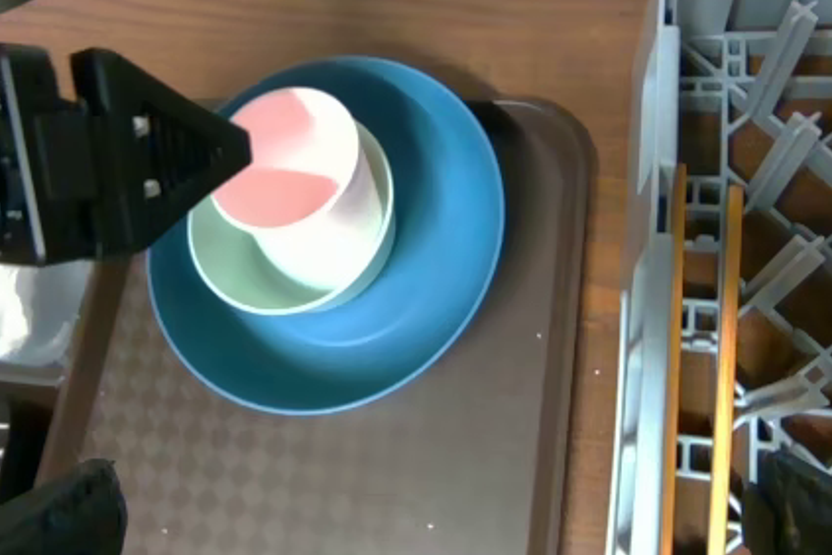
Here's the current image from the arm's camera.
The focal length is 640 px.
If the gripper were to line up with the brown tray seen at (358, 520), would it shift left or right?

Pretty sure it's left.

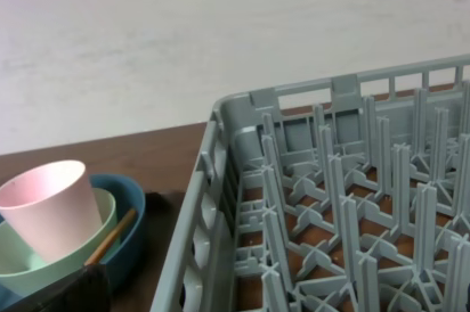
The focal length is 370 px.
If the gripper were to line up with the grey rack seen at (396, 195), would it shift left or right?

Pretty sure it's right.

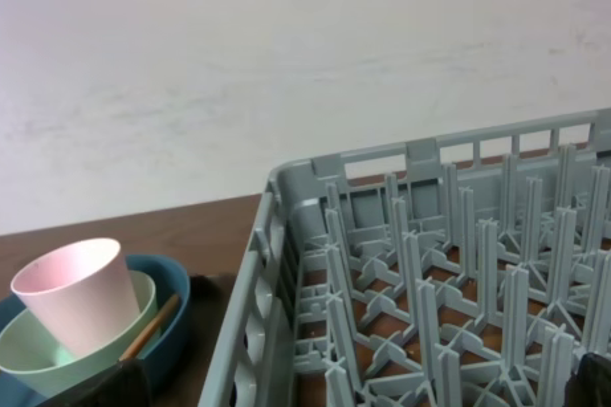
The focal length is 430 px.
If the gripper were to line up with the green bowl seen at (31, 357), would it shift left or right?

Pretty sure it's left.

